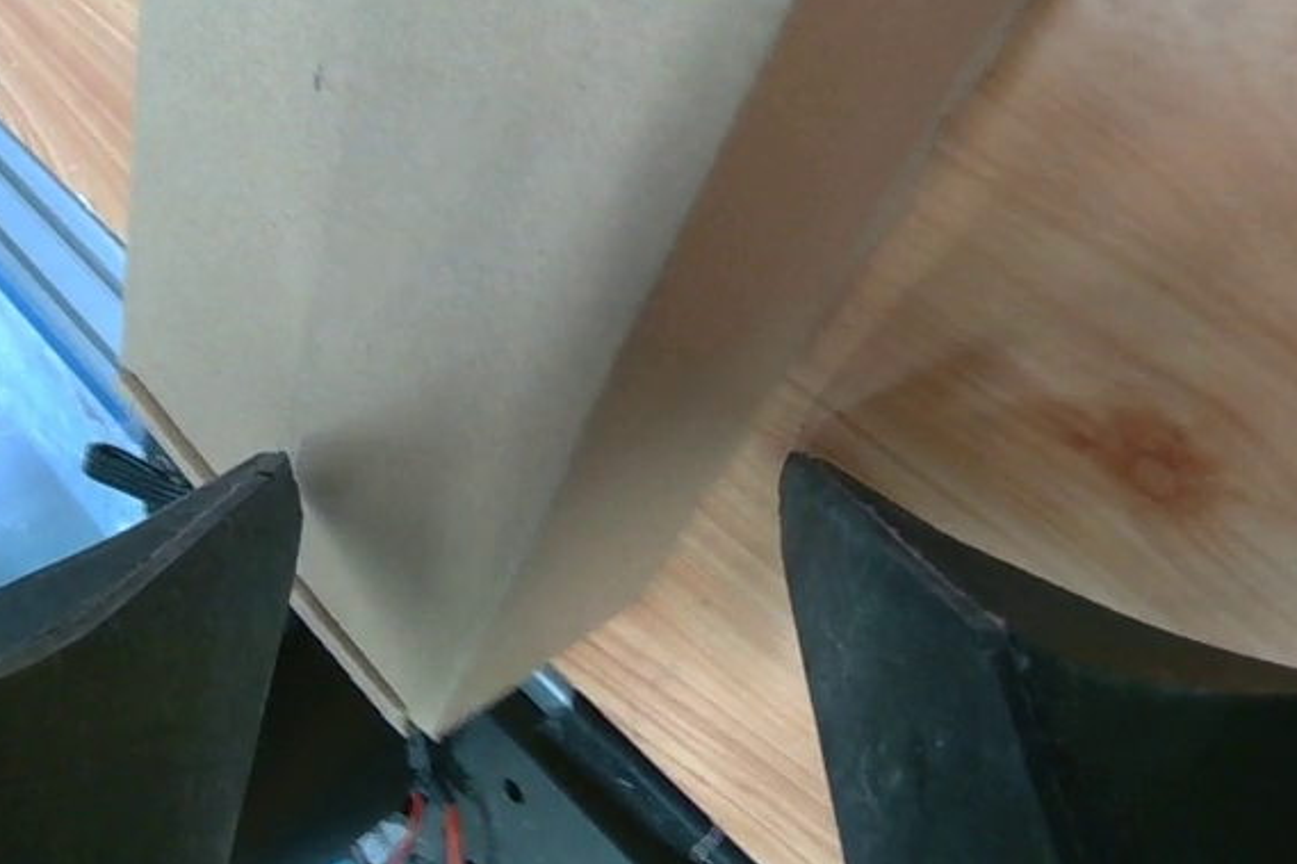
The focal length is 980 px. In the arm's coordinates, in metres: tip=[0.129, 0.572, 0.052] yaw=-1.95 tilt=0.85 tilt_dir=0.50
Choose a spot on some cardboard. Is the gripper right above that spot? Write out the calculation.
Cardboard: at (498, 261)
Spot straight below the gripper: (621, 422)
Offset right in the picture ≈ 0.018 m, ignoring height (the point only appears left of the landing spot because of the viewpoint)
Offset up in the picture ≈ 0.042 m
Picture right, in the arm's axes = (cos(yaw), sin(yaw)) = (cos(-1.95), sin(-1.95)) = (-0.370, -0.929)
Picture up, in the arm's axes = (-sin(yaw), cos(yaw)) = (0.929, -0.370)
Move = offset right × picture right + offset up × picture up = 0.018 × (-0.370, -0.929) + 0.042 × (0.929, -0.370) = (0.032, -0.032) m
New position = tip + move = (0.129, 0.572) + (0.032, -0.032) = (0.161, 0.540) m
Length of the move = √(0.032² + (-0.032)²) = 0.045 m
Lined up (within 0.02 m)? 0.045 ≥ 0.02, so no
